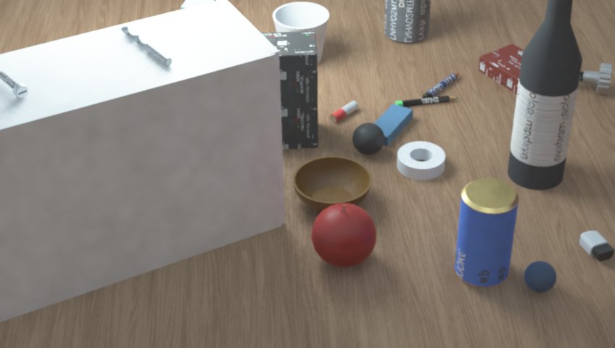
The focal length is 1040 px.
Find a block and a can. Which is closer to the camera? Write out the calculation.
Block: at (394, 122), depth ~ 152.1 cm
Can: at (486, 232), depth ~ 120.4 cm
Depths: 120.4 < 152.1
Closer: can
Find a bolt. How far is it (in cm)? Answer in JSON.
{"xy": [16, 87], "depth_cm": 112.8}
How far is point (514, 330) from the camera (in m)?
1.20
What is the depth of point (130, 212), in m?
1.23
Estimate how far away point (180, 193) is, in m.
1.25
